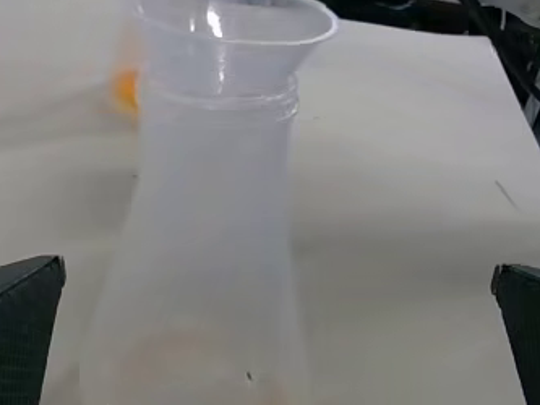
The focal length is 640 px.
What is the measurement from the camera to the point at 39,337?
3.45 inches

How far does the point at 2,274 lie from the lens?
8.5 centimetres

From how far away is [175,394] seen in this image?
0.236 metres

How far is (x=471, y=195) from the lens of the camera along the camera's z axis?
0.425 m

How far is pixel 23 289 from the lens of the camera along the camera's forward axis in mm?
82

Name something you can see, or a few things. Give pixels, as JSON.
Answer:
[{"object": "transparent funnel", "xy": [221, 18]}]

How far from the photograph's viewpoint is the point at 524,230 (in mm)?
392
